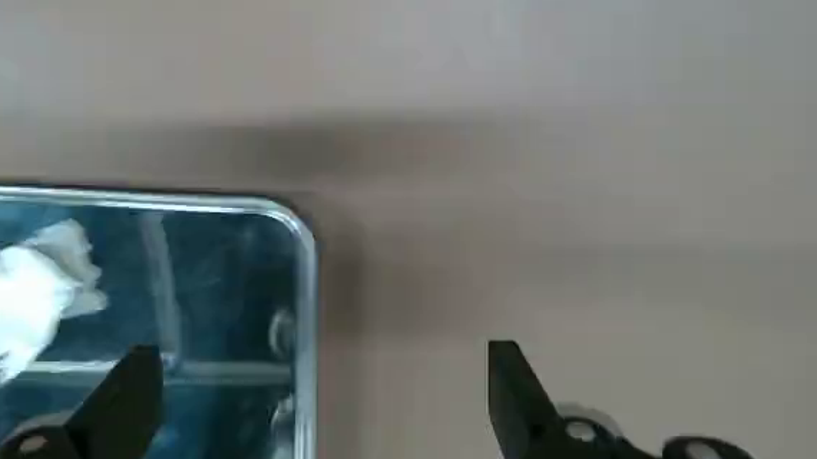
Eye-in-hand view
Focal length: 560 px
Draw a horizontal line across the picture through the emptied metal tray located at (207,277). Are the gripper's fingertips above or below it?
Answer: below
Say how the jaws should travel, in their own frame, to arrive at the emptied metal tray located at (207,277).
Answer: 6.9 cm to the left, 2.3 cm down, 12.2 cm forward
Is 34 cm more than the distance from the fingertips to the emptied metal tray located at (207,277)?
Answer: yes
